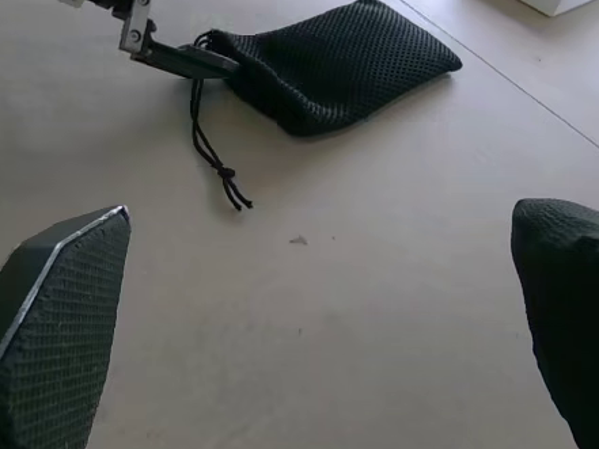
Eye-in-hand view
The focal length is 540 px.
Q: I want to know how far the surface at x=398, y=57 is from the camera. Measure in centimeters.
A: About 33.7 centimeters.
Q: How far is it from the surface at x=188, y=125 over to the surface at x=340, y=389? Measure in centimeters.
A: About 16.6 centimeters apart.
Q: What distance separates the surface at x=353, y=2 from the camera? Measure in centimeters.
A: The camera is 41.0 centimeters from the surface at x=353, y=2.
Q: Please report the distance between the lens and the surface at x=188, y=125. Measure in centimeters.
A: Roughly 29.8 centimeters.
